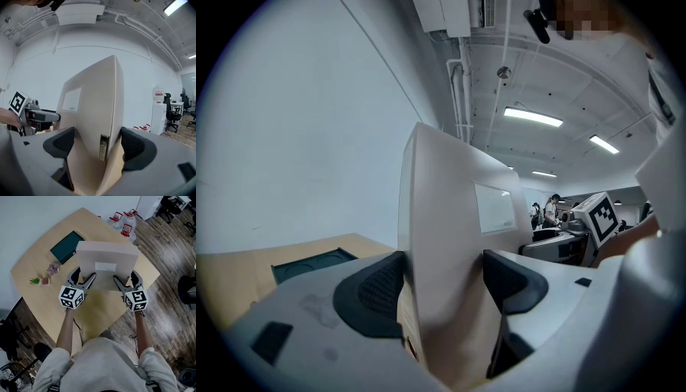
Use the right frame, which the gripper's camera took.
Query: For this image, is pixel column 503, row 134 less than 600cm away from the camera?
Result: yes
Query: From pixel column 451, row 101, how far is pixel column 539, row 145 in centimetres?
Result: Taking depth into account, pixel column 451, row 101 and pixel column 539, row 145 are 361cm apart.
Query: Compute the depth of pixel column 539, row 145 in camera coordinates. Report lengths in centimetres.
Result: As far as I can tell, pixel column 539, row 145 is 344cm from the camera.
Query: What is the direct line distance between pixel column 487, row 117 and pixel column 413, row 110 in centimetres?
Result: The distance of pixel column 487, row 117 from pixel column 413, row 110 is about 272cm.
